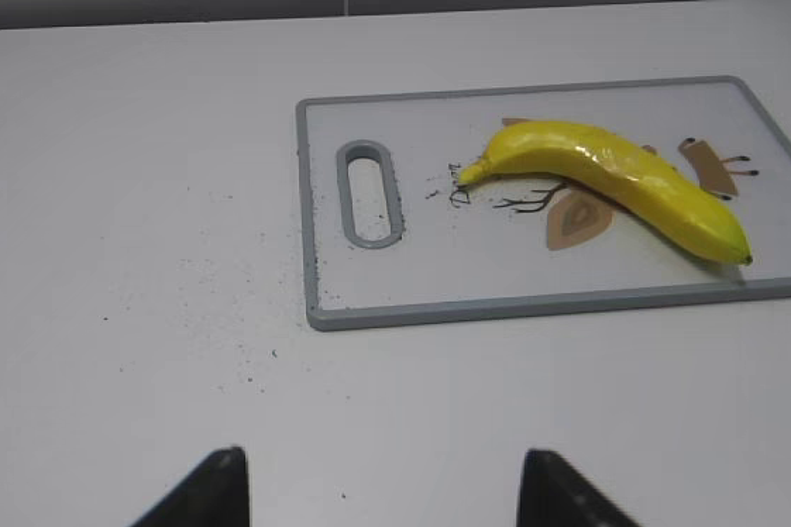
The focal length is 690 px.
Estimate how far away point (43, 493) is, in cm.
35.2
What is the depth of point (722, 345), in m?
0.398
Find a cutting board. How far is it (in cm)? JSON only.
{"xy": [401, 250], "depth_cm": 44.8}
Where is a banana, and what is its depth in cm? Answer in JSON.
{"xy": [585, 154], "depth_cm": 45.7}
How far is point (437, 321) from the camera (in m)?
0.417
